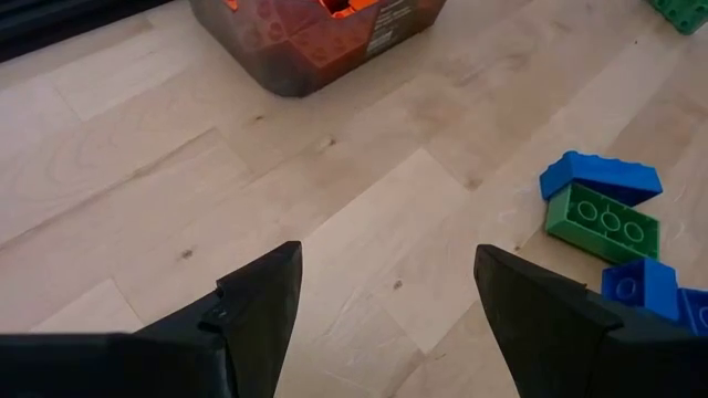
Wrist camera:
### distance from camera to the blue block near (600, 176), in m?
approx. 0.233 m

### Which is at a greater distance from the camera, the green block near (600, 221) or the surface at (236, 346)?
the green block near (600, 221)

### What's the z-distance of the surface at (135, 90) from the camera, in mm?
approx. 236 mm

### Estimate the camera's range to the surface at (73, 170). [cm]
approx. 20.8 cm

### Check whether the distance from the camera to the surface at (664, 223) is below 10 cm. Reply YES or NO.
NO

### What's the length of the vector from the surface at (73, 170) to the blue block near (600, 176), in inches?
approx. 12.8 in

